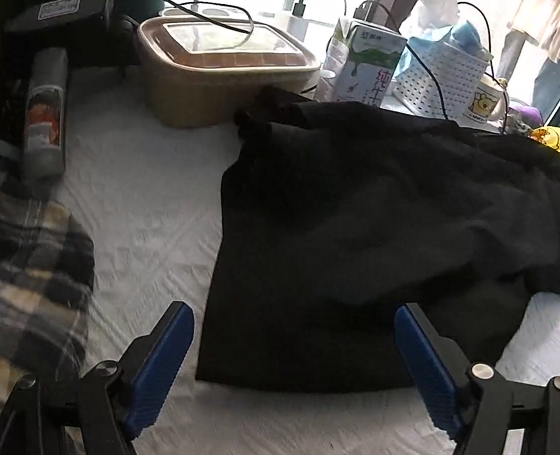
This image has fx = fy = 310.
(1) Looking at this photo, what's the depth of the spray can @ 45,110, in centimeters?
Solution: 14.3 cm or so.
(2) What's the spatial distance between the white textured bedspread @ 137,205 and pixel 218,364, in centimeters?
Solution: Approximately 10.8 cm.
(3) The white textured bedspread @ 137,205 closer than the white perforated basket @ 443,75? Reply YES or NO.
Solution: YES
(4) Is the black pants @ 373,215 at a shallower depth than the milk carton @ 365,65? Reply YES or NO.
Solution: YES
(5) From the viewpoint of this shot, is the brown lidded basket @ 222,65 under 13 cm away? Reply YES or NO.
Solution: NO
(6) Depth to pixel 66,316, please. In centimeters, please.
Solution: Estimated at 10.4 cm.
